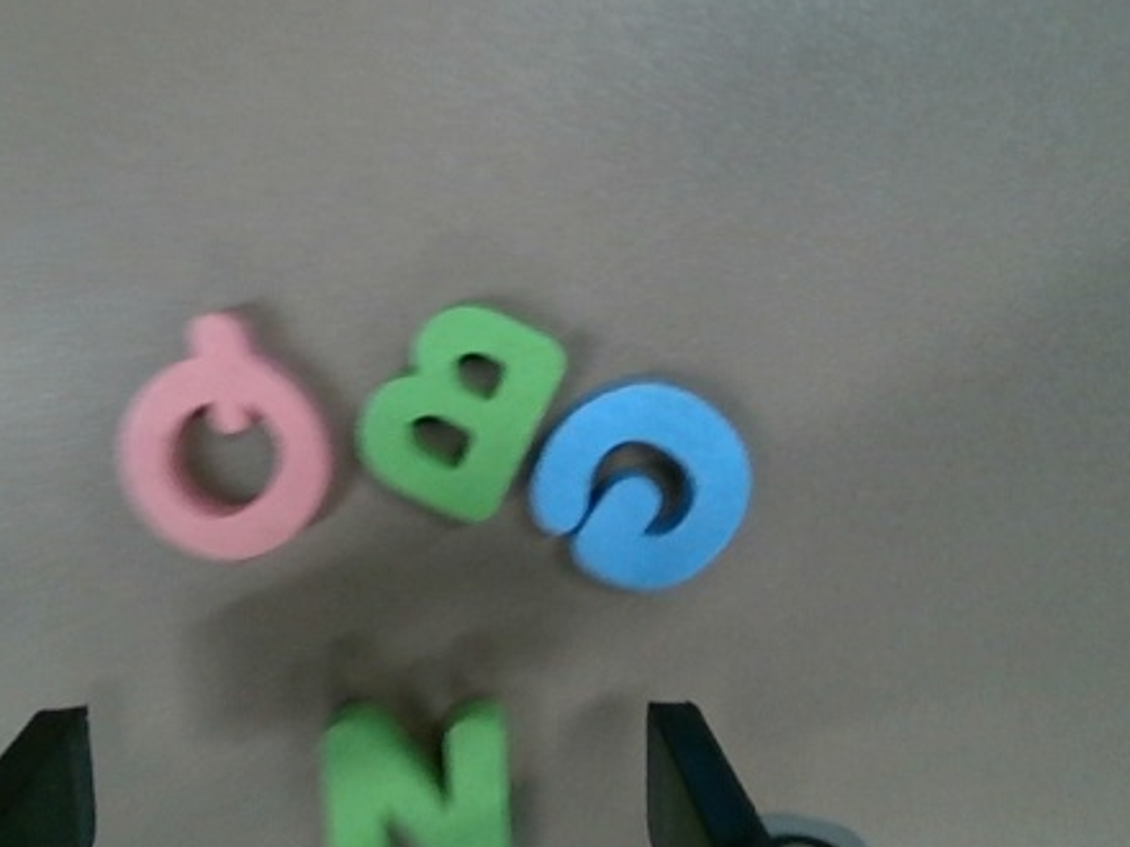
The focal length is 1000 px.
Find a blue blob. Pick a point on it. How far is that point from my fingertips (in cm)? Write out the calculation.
Where the fingertips would meet: pixel (369, 727), depth ≈ 16.4 cm
Blue blob: pixel (638, 547), depth ≈ 15.2 cm
Ahead = object depth - fingertip depth = 15.2 - 16.4 = -1.2 cm
Right of the fingertips ≈ 4.2 cm
Down from the fingertips ≈ -3.2 cm
Distance = √(ahead² + right² + down²) = √((-1.2)² + 4.2² + (-3.2)²) = 5.4 cm
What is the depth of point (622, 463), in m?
0.157
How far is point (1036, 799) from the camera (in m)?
0.160
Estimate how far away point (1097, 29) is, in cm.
14.5
